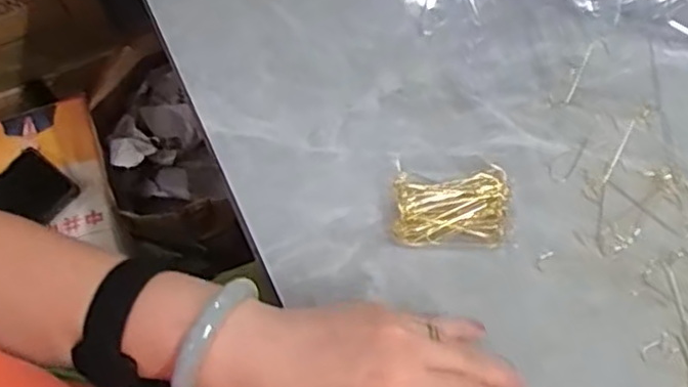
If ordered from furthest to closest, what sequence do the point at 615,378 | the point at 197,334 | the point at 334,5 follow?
the point at 334,5, the point at 615,378, the point at 197,334

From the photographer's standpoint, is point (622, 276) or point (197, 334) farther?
point (622, 276)

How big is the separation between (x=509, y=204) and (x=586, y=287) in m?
0.066

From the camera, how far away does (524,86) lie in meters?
0.458

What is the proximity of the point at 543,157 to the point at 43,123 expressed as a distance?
56.9 cm

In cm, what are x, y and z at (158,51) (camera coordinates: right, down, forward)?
(-21.4, -16.3, 79.1)

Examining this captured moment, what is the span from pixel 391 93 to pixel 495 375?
0.656 feet

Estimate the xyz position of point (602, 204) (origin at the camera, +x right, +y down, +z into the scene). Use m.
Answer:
(0.161, 0.007, 0.426)

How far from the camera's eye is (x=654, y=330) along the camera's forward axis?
1.294 feet

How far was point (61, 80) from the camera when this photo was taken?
89.2 centimetres

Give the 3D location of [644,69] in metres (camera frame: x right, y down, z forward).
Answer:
(0.202, -0.084, 0.461)

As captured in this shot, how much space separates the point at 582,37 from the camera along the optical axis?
46.8cm

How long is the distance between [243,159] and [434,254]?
136 millimetres

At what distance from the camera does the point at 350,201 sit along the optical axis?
0.429 m

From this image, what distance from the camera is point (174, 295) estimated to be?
0.348 m

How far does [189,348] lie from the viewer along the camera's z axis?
0.328 m

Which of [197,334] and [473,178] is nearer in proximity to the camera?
[197,334]

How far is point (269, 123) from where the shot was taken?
0.449m

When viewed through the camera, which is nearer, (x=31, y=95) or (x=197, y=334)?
(x=197, y=334)

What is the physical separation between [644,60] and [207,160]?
0.531 metres

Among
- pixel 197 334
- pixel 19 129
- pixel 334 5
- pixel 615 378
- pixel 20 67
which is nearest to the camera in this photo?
pixel 197 334

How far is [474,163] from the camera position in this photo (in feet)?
1.429

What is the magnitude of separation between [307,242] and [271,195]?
0.039 m
